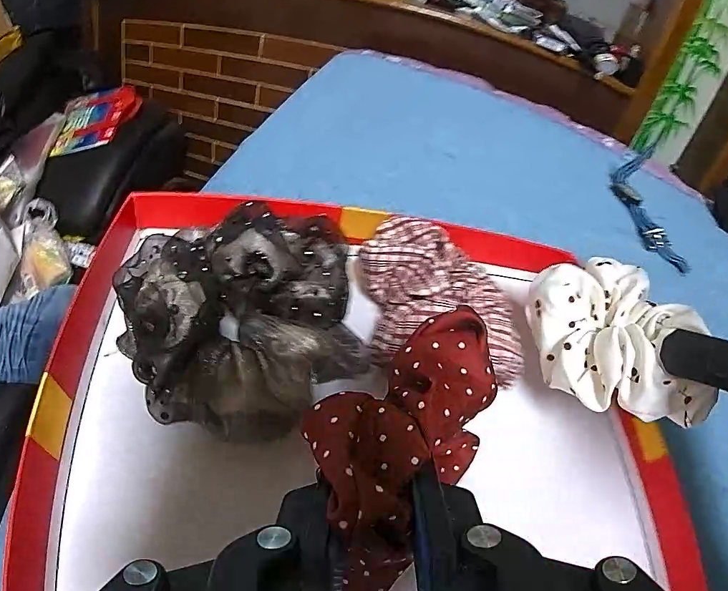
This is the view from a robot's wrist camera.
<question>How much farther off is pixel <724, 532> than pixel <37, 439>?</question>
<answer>2.3 inches.</answer>
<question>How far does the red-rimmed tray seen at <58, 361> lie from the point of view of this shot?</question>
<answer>5.2 inches.</answer>
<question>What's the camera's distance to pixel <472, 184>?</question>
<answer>14.0 inches.</answer>
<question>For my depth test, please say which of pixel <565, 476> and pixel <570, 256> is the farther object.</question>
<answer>Pixel <570, 256>.</answer>
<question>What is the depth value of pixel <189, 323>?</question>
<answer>5.4 inches.</answer>
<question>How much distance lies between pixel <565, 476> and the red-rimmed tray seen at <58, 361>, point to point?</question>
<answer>8.6 inches.</answer>
